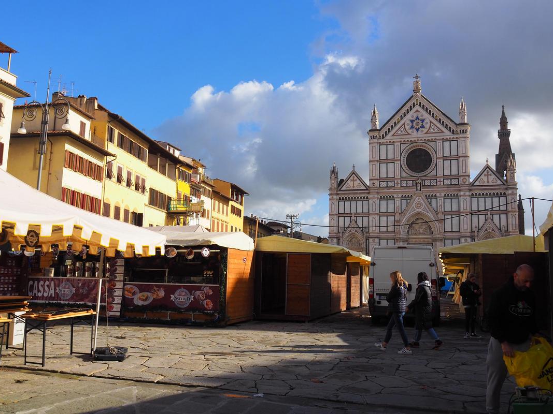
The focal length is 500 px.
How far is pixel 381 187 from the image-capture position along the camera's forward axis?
6562 cm

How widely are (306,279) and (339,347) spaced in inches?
225

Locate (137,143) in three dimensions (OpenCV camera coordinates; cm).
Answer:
(-1046, -482, 3779)

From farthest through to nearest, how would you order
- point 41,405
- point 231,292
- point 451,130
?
point 451,130
point 231,292
point 41,405

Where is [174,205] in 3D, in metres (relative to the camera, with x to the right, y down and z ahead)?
(-8.86, -0.16, 43.50)

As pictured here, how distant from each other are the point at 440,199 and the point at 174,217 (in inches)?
1394

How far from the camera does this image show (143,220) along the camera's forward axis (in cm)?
3867

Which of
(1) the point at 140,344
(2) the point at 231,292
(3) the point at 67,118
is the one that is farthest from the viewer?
(3) the point at 67,118

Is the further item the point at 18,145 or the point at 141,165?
the point at 141,165

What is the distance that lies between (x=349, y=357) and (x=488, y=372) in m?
4.18

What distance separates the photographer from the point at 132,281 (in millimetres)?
14832

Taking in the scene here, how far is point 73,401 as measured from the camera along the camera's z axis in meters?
5.60

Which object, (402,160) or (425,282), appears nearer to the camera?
(425,282)

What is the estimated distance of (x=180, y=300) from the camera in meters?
14.3

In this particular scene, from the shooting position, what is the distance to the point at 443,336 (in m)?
13.5

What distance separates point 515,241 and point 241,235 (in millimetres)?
8585

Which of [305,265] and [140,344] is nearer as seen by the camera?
[140,344]

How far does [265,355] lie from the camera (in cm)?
917

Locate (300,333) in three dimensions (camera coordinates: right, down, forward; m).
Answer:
(0.64, 3.32, 13.17)

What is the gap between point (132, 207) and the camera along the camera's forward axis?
1451 inches

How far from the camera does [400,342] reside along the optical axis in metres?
11.8

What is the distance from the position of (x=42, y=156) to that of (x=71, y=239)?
747 inches

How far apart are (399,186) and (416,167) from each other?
3.37 m
